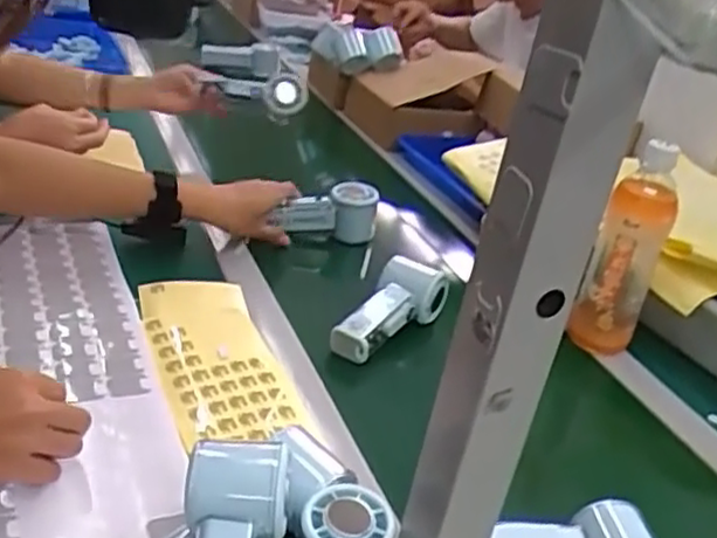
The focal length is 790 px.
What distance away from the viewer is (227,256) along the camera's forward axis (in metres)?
0.947

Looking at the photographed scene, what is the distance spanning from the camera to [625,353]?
848 millimetres

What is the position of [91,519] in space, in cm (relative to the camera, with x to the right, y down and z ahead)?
(-18.1, 17.0, 53.0)

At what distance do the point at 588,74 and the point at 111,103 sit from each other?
1028 millimetres

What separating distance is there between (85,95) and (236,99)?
0.252 m

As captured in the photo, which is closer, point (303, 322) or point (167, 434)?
point (167, 434)

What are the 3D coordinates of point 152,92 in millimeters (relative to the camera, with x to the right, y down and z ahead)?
(-293, -251, 1116)

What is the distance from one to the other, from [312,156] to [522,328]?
4.512 ft

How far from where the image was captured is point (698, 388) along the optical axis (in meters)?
0.831

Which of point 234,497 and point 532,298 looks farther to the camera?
point 234,497

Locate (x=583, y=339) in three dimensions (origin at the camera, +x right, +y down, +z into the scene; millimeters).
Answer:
(235, 74, 845)

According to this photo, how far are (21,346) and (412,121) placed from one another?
878 millimetres

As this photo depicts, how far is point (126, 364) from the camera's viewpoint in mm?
671

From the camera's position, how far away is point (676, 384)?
0.843 m

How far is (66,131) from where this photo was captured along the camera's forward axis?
93.6 cm

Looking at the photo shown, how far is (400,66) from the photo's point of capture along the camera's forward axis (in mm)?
1504

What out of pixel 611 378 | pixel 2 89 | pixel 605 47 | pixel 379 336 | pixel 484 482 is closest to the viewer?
pixel 605 47

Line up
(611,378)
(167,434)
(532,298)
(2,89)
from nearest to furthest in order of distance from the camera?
(532,298) → (167,434) → (611,378) → (2,89)

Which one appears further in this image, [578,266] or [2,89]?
[2,89]

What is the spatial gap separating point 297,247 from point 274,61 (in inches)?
33.05

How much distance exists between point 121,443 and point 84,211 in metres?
0.355

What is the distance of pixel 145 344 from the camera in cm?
70.6

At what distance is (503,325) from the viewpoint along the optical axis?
1.246 ft
